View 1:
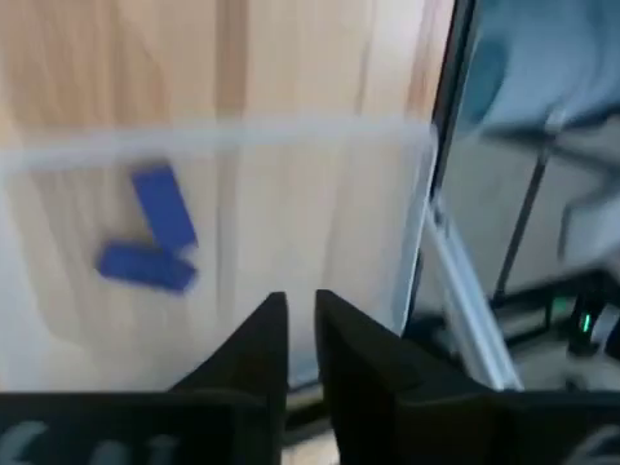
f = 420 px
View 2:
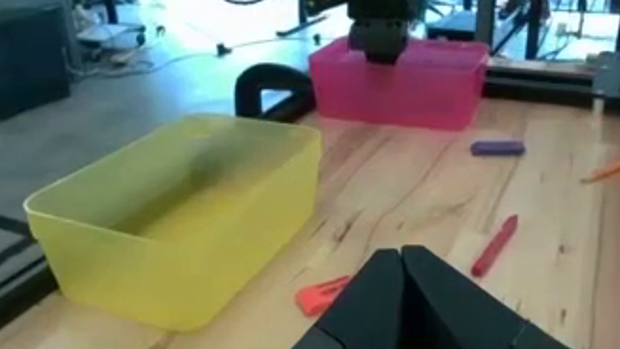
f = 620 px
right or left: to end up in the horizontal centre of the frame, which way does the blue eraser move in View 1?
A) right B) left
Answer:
A
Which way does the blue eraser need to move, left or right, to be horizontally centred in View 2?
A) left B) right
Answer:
A
